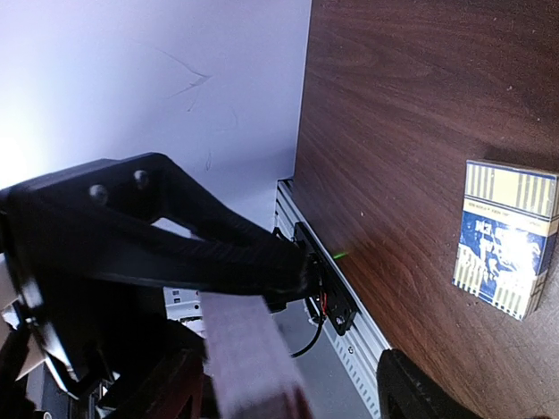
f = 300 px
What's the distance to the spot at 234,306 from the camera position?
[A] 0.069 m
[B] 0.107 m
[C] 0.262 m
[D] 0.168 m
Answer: [A]
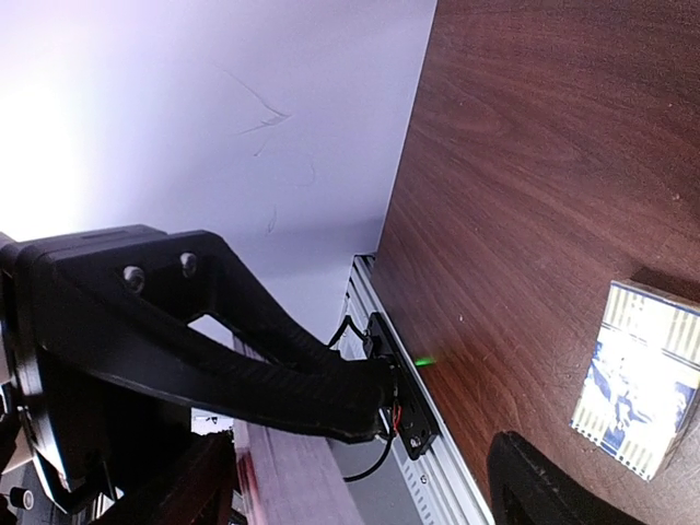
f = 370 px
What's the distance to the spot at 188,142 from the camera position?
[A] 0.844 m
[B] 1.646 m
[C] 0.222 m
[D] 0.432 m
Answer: [D]
